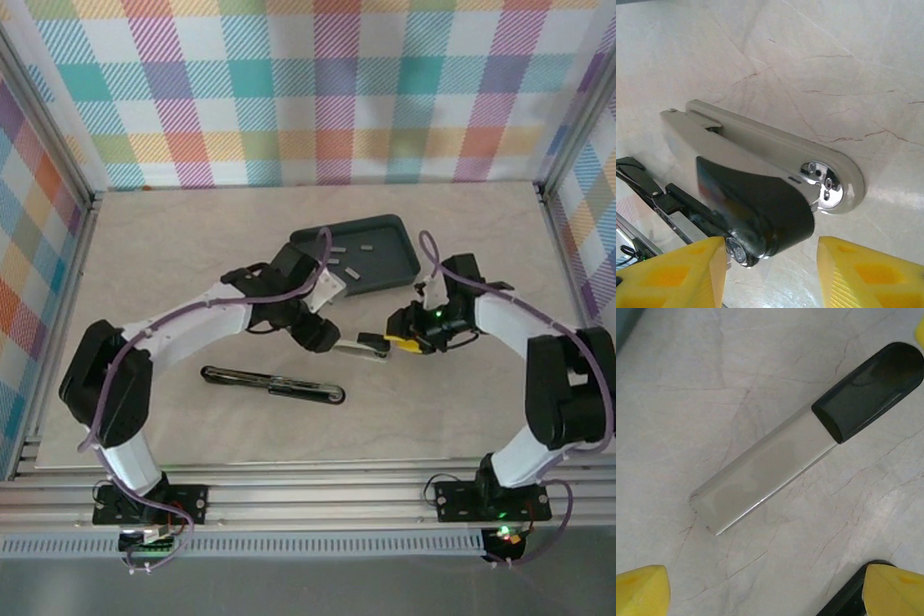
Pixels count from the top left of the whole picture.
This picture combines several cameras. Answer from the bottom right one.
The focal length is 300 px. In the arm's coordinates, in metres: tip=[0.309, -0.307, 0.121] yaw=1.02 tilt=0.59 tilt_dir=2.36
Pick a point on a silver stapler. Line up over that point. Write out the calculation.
Silver stapler: pixel (768, 466)
Spot straight below the gripper: (742, 541)
Error right in the image ≈ 0.011 m
Error up in the image ≈ 0.043 m
Image right, in the arm's axes = (cos(yaw), sin(yaw)) = (cos(1.02), sin(1.02)) = (0.523, 0.852)
Image up, in the arm's axes = (-sin(yaw), cos(yaw)) = (-0.852, 0.523)
Move = error right × image right + error up × image up = 0.011 × (0.523, 0.852) + 0.043 × (-0.852, 0.523) = (-0.031, 0.032) m
Target = tip + move = (0.309, -0.307) + (-0.031, 0.032) = (0.278, -0.275) m
Length of the move = √((-0.031)² + 0.032²) = 0.045 m
Lined up already (within 0.02 m)? 0.045 ≥ 0.02, so no
